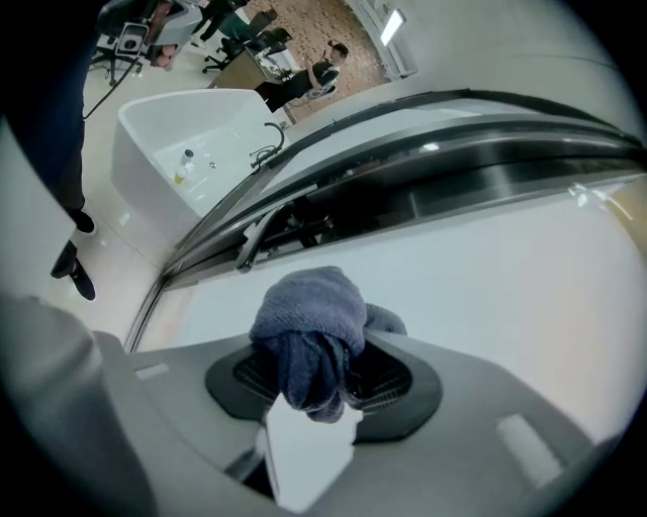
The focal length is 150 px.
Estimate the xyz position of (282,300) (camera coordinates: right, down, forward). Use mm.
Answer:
(-22, 25, 79)

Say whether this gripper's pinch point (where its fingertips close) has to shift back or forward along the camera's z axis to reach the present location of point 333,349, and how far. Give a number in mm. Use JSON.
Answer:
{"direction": "back", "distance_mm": 33}

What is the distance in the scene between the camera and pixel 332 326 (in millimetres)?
73

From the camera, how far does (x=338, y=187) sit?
0.199 metres

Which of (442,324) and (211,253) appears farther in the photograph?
(211,253)

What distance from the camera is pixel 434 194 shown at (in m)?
0.148

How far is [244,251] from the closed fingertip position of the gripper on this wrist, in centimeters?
10.1

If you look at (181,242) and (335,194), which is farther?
(181,242)

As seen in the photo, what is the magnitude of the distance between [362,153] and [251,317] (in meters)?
0.279

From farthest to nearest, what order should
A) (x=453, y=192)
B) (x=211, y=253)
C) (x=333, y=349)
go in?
(x=211, y=253) → (x=453, y=192) → (x=333, y=349)

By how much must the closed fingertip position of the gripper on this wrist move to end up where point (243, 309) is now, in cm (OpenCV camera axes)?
(-10.9, 2.7, 9.1)

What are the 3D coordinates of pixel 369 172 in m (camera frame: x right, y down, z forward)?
(0.060, -0.106, 0.179)

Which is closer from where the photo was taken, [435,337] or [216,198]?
[435,337]

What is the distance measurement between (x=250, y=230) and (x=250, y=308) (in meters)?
0.128

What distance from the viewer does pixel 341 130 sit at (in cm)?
128.6

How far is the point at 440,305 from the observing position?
0.091 metres

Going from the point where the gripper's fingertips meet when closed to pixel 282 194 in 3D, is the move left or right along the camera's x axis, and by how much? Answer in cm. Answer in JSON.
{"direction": "left", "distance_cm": 6.9}

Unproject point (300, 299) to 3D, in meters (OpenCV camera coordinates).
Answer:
(-0.012, 0.024, 0.078)

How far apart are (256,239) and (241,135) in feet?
6.080

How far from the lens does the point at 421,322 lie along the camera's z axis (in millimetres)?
92

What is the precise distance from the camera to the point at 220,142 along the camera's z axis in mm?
1098

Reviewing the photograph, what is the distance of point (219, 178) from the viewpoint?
3.415 feet

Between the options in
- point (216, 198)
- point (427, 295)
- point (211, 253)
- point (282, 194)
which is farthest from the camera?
point (216, 198)

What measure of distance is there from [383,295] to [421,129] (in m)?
0.250

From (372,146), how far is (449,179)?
0.385ft

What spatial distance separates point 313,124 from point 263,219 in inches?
102.37

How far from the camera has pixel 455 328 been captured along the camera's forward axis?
7.7 cm
